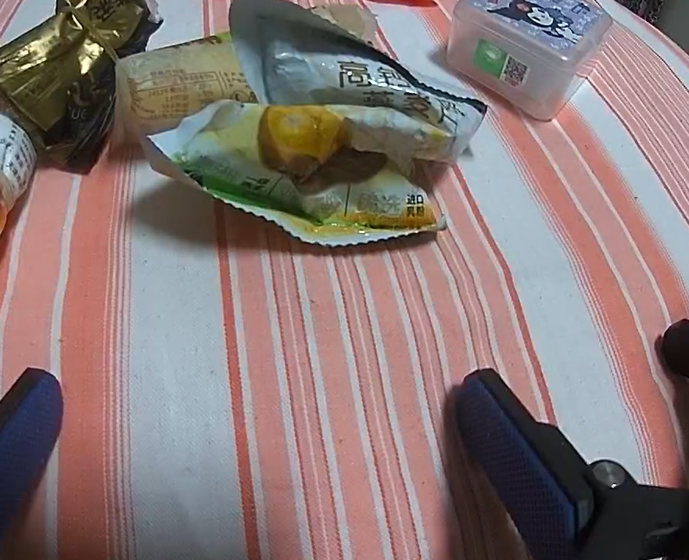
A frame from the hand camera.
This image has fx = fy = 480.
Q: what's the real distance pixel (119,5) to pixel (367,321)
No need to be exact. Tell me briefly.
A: The distance of pixel (119,5) from pixel (367,321) is about 14 cm.
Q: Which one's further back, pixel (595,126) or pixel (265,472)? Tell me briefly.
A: Of pixel (595,126) and pixel (265,472), the one sitting further away is pixel (595,126).
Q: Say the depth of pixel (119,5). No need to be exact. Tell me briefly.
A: The estimated depth of pixel (119,5) from the camera is 14 cm.
